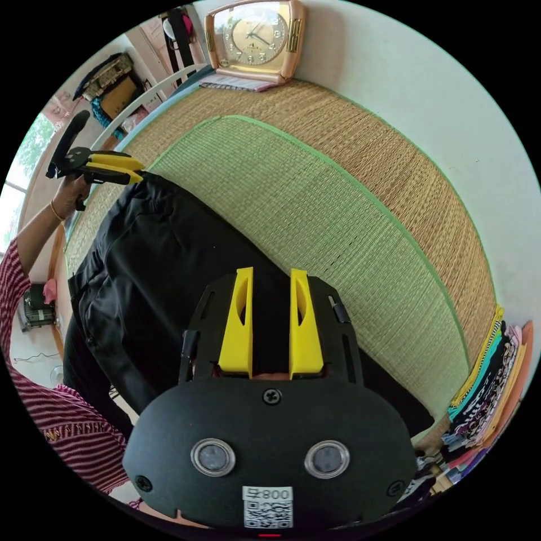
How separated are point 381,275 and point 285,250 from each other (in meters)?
0.173

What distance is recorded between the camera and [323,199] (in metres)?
0.249

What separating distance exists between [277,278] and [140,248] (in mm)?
265

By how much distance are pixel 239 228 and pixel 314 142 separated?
24.0 centimetres

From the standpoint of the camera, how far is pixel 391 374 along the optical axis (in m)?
0.227

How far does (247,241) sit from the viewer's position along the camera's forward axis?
0.810 feet

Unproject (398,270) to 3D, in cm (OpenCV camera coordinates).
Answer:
(22.7, -0.7, 23.5)

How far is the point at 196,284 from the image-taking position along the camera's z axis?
0.237 metres

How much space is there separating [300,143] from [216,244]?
0.262 metres

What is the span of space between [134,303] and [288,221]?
1.018 feet

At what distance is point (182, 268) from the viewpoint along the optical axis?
24.0 cm

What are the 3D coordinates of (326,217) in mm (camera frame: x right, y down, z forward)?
(89, -95, 247)

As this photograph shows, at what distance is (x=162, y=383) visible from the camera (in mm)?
211

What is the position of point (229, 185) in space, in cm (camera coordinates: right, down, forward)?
(-8.3, -16.5, 26.2)

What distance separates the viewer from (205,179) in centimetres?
26.6

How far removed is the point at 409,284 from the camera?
23.2 centimetres

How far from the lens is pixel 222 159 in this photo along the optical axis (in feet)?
0.873

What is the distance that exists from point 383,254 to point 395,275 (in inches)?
1.80
